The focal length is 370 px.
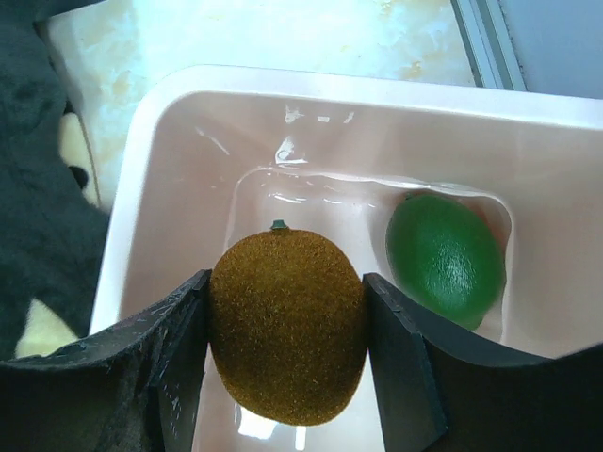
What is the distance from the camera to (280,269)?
120 mm

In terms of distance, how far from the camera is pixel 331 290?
120 mm

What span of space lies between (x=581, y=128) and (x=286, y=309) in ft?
0.449

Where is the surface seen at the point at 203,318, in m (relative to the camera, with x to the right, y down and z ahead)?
(-0.034, 0.031, 0.127)

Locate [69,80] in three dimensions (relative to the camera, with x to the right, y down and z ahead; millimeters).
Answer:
(-199, -128, 314)

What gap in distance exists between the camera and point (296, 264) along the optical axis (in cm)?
12.2

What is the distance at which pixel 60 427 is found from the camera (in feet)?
0.179

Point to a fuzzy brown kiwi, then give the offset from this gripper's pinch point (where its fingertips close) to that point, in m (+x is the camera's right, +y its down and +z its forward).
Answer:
[287, 325], offset (0.000, 0.010, -0.035)

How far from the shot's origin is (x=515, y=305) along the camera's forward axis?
0.744 ft

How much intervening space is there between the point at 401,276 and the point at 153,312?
0.541ft

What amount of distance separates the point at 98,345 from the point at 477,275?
0.198 meters

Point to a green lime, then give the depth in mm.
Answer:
[444,256], 215 mm

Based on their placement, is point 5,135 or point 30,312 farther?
point 5,135

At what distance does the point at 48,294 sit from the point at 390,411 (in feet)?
0.705

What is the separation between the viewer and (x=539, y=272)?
0.209 meters

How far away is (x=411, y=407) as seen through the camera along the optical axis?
93 millimetres

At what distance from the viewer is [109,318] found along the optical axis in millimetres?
143

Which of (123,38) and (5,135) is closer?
(5,135)

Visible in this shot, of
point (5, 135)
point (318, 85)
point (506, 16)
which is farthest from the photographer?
point (506, 16)

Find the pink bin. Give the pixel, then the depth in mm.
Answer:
(141,169), 148 mm
